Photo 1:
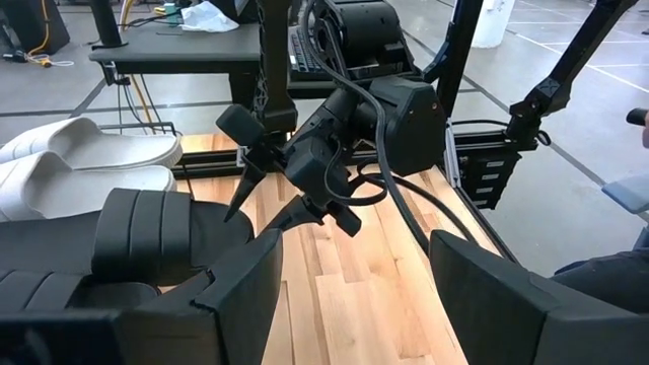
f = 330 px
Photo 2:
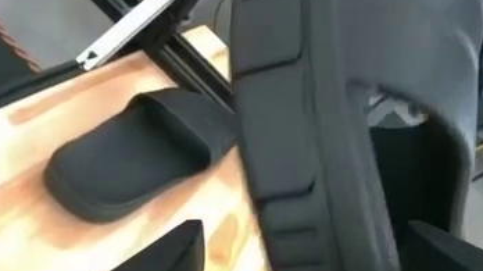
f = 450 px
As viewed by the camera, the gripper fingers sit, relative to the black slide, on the right.
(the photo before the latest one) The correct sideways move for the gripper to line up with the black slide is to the left.
